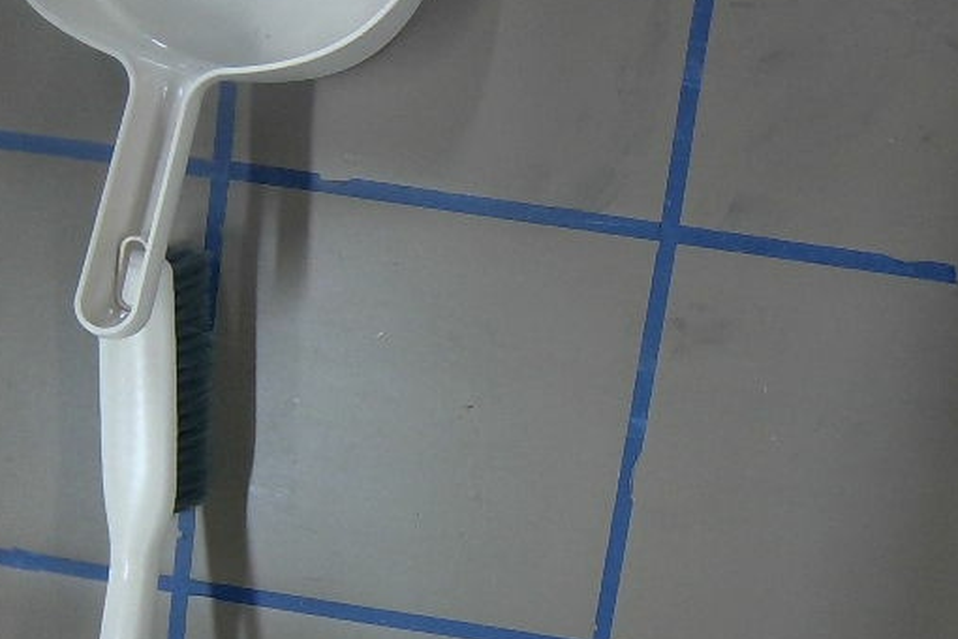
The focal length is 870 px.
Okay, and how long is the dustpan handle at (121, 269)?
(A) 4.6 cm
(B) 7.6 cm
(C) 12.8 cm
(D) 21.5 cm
C

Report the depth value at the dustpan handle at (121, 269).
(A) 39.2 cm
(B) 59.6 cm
A

